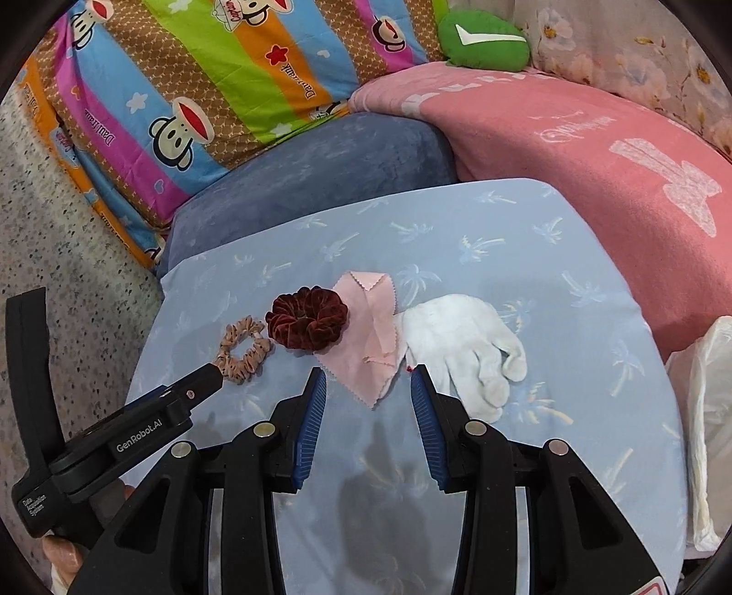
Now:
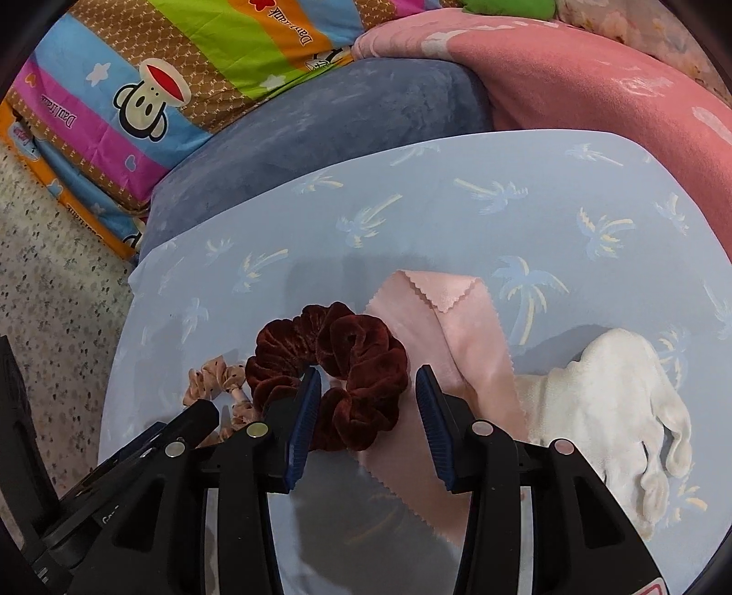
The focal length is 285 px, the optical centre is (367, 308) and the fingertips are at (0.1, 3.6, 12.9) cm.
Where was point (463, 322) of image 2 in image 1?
[376, 295]
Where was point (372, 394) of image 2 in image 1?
[328, 321]
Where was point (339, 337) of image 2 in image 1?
[315, 298]
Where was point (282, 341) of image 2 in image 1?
[287, 303]
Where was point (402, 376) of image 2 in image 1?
[343, 315]
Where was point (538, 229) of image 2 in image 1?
[431, 249]
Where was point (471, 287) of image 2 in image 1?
[382, 278]
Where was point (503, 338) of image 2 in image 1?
[394, 301]
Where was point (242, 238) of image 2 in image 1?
[260, 254]
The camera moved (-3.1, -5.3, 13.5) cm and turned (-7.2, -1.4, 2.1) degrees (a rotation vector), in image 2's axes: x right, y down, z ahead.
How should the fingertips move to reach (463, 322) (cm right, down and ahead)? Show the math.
In image 1: (376, 295)
Lens distortion: small
Without the rotation = (376, 295) rotated by (7.2, 1.4, -2.1) degrees = (382, 258)
Parallax in x = 382 - 463 = -81 px
Pixels from centre = 382 - 367 = 15 px
Depth = (focal length × move right - pixels from centre × move ahead) / parallax = (285 × (-3.1) - 15 × 13.5) / (-81) = (-883.5 - 202.5) / (-81) = -1086 / (-81) = 13.4 cm
Right of the camera ≈ 4.7 cm
Down from the camera ≈ 0.7 cm
Offset = (right, down, depth) - fingertips = (4.7, 0.7, 13.4) - (0.1, 3.6, 12.9) = (4.6, -2.9, 0.5) cm
Would the fingertips close on that exact spot? no
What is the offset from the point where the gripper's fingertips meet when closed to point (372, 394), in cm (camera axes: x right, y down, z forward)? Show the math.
In image 1: (328, 321)
Lens distortion: small
Without the rotation = (328, 321) rotated by (7.2, 1.4, -2.1) degrees = (335, 286)
Parallax in y = 286 - 394 = -108 px
Pixels from centre = 286 - 308 = -22 px
Depth = (focal length × move down - pixels from centre × move ahead) / parallax = (285 × (-5.3) - (-22) × 13.5) / (-108) = (-1510.5 - (-297)) / (-108) = -1213.5 / (-108) = 11.2 cm
Right of the camera = (x - centre x) × depth / focal length = (372 - 367) × 11.2 / 285 = 0.2 cm
Down from the camera = (y - centre y) × depth / focal length = (394 - 308) × 11.2 / 285 = 3.4 cm
Offset = (right, down, depth) - fingertips = (0.2, 3.4, 11.2) - (0.1, 3.6, 12.9) = (0.1, -0.2, -1.7) cm
Would the fingertips close on that exact spot? yes
